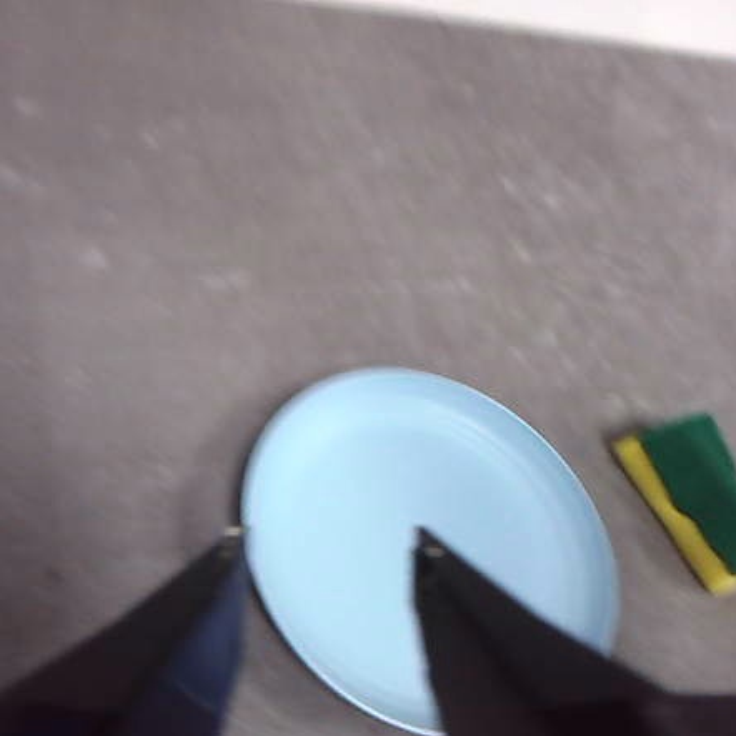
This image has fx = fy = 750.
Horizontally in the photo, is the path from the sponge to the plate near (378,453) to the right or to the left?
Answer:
Left
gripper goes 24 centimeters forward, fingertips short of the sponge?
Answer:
Yes
